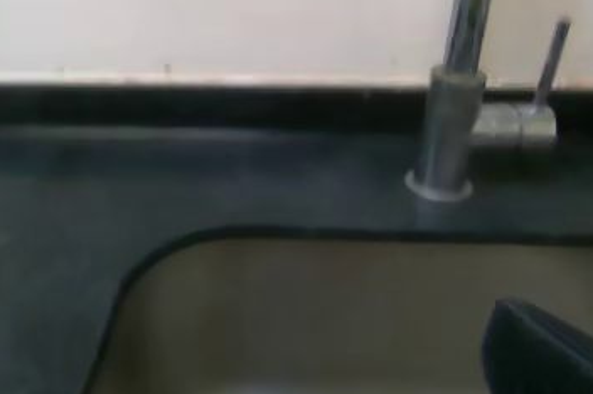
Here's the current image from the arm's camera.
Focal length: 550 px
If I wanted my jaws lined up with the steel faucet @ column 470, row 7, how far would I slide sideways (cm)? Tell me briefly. From here, 15.5 cm to the right.
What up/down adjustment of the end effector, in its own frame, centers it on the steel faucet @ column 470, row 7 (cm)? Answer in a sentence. You'd move 2.5 cm down.
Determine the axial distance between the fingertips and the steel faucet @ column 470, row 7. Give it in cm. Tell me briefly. Approximately 28.0 cm.
